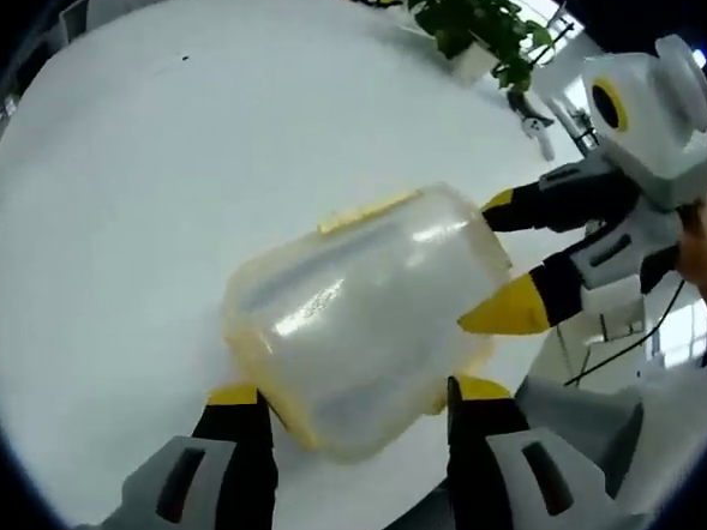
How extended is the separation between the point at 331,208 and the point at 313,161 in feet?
0.17

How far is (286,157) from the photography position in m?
0.21

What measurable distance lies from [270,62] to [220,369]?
0.36 metres

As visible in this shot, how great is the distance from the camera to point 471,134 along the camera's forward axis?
0.36 m

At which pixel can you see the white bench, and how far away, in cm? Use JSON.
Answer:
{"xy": [153, 211], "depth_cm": 15.5}

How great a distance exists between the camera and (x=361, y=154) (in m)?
0.25

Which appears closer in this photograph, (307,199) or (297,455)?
(297,455)

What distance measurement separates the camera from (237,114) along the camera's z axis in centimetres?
21.0

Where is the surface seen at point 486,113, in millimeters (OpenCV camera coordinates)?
(291, -334, 431)

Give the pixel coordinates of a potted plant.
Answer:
[475,20]

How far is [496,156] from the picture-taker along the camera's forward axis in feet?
1.21

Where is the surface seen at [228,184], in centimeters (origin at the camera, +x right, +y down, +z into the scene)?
(-10.5, -6.7, 18.7)

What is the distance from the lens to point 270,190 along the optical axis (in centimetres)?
19.9

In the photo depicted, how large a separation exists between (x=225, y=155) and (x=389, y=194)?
16.2 cm

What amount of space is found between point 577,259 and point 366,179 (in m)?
0.20

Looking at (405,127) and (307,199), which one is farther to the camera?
(405,127)

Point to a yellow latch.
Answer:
[363,211]

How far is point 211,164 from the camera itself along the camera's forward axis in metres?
0.19

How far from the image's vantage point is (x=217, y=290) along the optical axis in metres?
0.16

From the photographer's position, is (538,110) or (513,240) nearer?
(513,240)
